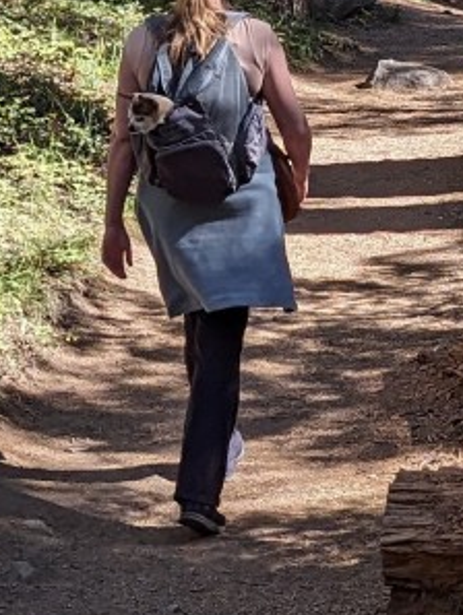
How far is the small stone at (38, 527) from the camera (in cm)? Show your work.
Edge pixels: (23, 521), (54, 534)
Actual span ~ 11.3 cm
Span in the image = sqrt((54 - 23)**2 + (534 - 521)**2) = 34 px
Focal length ~ 1690 px
Depth = focal length * actual span / span in the image = 1690 * 11.3 / 34 = 561.7 cm
